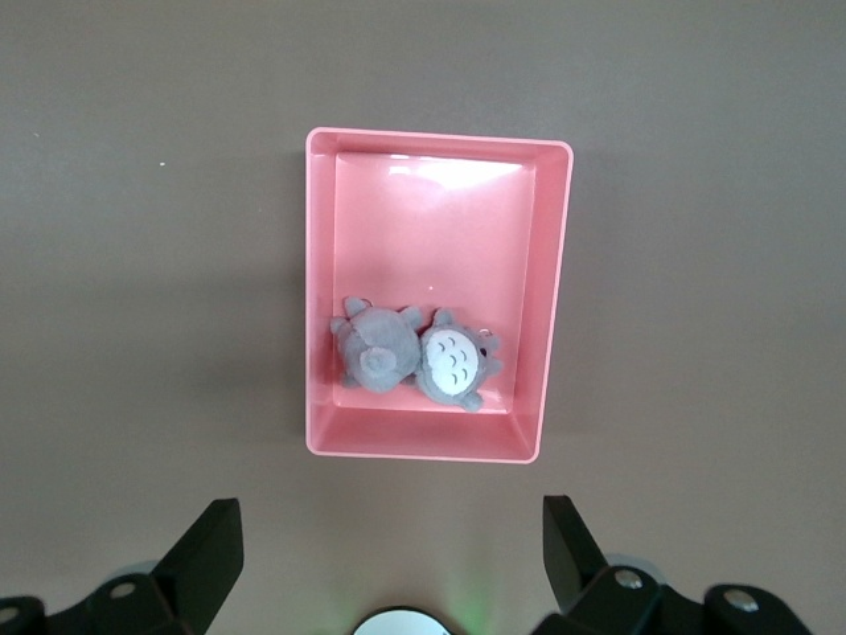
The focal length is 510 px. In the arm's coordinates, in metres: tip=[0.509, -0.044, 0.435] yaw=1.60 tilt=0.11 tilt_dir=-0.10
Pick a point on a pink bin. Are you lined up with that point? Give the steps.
Pink bin: at (430, 221)
Where the gripper would land: (417, 286)
Error right in the picture ~ 0.014 m
Error up in the picture ~ 0.074 m
Picture right, in the arm's axes = (cos(yaw), sin(yaw)) = (cos(1.60), sin(1.60)) = (-0.029, 1.000)
Picture up, in the arm's axes = (-sin(yaw), cos(yaw)) = (-1.000, -0.029)
Move = error right * picture right + error up * picture up = 0.014 * (-0.029, 1.000) + 0.074 * (-1.000, -0.029) = (-0.074, 0.012) m
Target = tip + move = (0.509, -0.044) + (-0.074, 0.012) = (0.435, -0.032) m
Length of the move = sqrt((-0.074)**2 + 0.012**2) = 0.075 m
Lined up (within 0.02 m)? 0.075 >= 0.02, so no
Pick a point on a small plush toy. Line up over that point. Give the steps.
Small plush toy: at (377, 340)
Where the gripper would land: (417, 286)
Error right in the picture ~ -0.041 m
Error up in the picture ~ -0.046 m
Picture right, in the arm's axes = (cos(yaw), sin(yaw)) = (cos(1.60), sin(1.60)) = (-0.029, 1.000)
Picture up, in the arm's axes = (-sin(yaw), cos(yaw)) = (-1.000, -0.029)
Move = error right * picture right + error up * picture up = -0.041 * (-0.029, 1.000) + (-0.046) * (-1.000, -0.029) = (0.047, -0.040) m
Target = tip + move = (0.509, -0.044) + (0.047, -0.040) = (0.556, -0.084) m
Length of the move = sqrt(0.047**2 + (-0.040)**2) = 0.062 m
Lined up before the move (within 0.02 m)? 0.062 >= 0.02, so no
